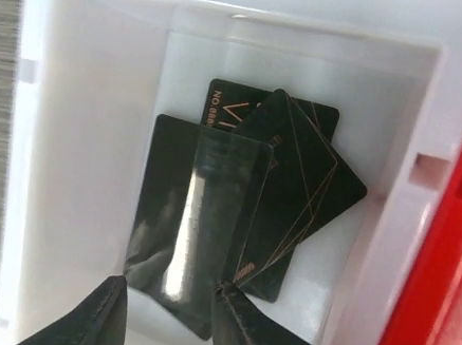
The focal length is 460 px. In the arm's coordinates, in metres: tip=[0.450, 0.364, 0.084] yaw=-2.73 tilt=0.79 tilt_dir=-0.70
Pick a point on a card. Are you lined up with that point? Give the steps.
Card: at (313, 185)
Where the gripper would land if it went straight down: (225, 250)
Gap right in the picture ≈ 0.037 m
Gap up in the picture ≈ 0.031 m
Picture right, in the arm's axes = (cos(yaw), sin(yaw)) = (cos(-2.73), sin(-2.73)) = (-0.916, -0.400)
Picture up, in the arm's axes = (-sin(yaw), cos(yaw)) = (0.400, -0.916)
Move = gap right * picture right + gap up * picture up = 0.037 * (-0.916, -0.400) + 0.031 * (0.400, -0.916) = (-0.021, -0.043) m
New position = tip + move = (0.450, 0.364) + (-0.021, -0.043) = (0.429, 0.321) m
Distance to move = sqrt((-0.021)^2 + (-0.043)^2) = 0.048 m
Lined up (within 0.02 m)? 0.048 >= 0.02, so no
